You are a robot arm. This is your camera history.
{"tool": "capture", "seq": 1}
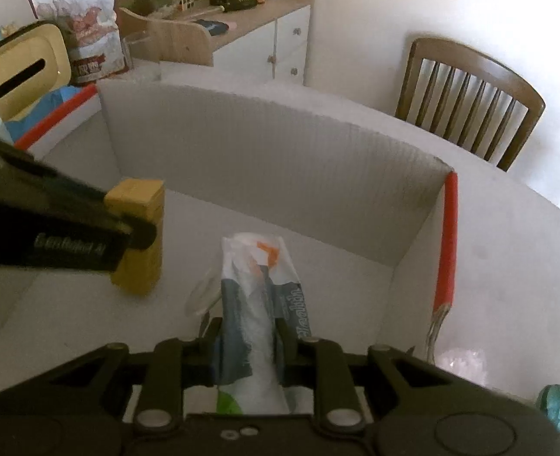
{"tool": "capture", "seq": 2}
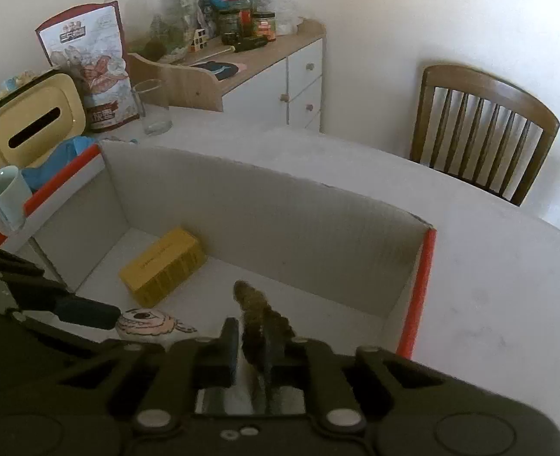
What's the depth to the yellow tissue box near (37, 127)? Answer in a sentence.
Its depth is about 14.3 inches.
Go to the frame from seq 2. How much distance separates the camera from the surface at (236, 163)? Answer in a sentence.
The depth is 8.3 inches.
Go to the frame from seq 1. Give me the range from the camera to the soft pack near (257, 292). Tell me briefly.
Depth: 5.2 inches.
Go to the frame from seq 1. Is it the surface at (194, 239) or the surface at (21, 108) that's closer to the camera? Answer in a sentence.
That would be the surface at (194, 239).
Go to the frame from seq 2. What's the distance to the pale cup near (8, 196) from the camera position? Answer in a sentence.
That's 10.7 inches.
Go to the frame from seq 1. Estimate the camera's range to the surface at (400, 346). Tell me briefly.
5.9 inches, roughly.
